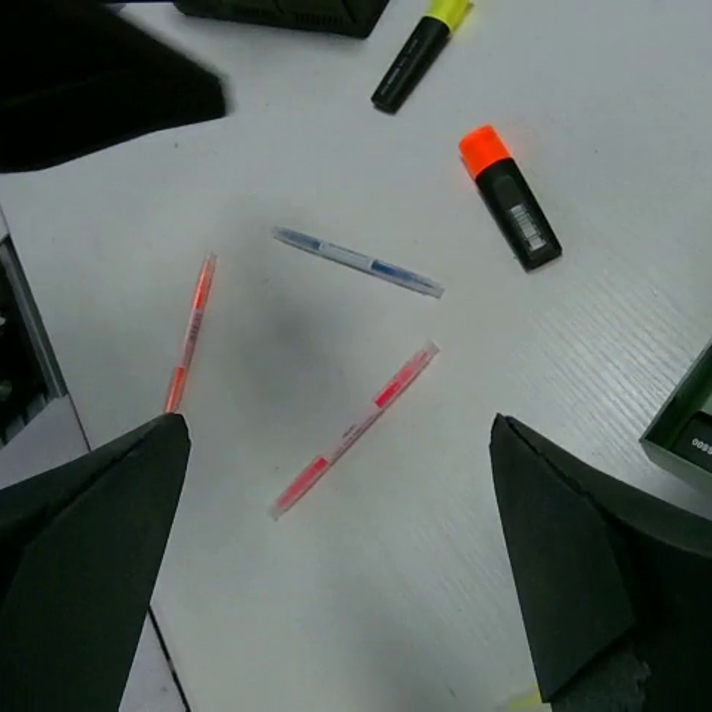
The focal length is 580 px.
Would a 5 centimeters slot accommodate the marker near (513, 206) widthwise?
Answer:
yes
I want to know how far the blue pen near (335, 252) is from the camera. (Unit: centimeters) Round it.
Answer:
42
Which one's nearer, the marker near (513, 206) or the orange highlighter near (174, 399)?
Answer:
marker
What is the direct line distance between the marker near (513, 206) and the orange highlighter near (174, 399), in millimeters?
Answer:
285
